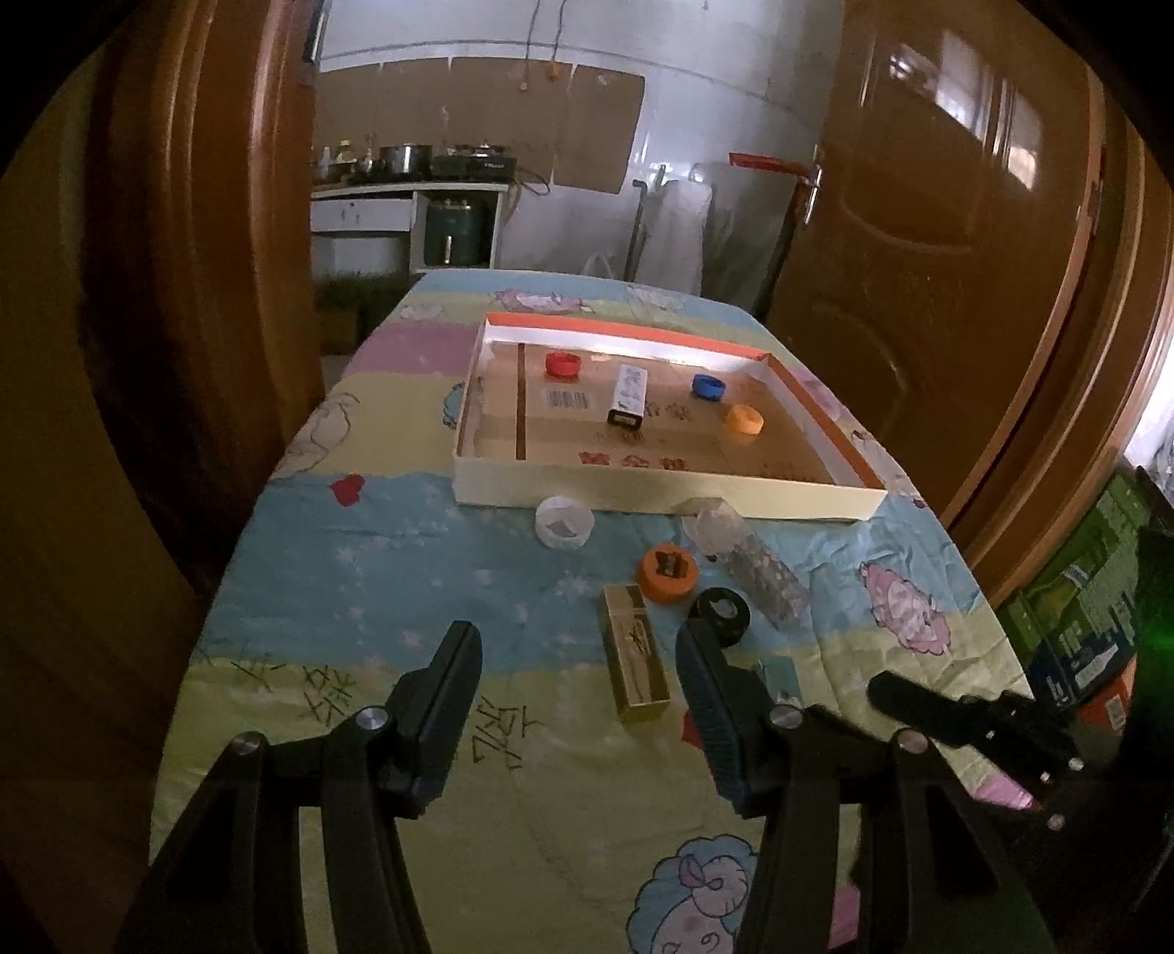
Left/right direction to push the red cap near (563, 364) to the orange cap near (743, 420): right.
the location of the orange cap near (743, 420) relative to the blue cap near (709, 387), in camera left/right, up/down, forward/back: 2.0 cm right, 3.4 cm down and 2.7 cm back
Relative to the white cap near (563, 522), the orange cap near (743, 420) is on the right in the image.
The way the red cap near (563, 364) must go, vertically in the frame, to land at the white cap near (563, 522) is down.
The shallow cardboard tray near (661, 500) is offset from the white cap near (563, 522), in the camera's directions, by 5.5 cm right, 1.2 cm up and 1.9 cm forward.
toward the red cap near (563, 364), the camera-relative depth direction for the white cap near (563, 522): farther
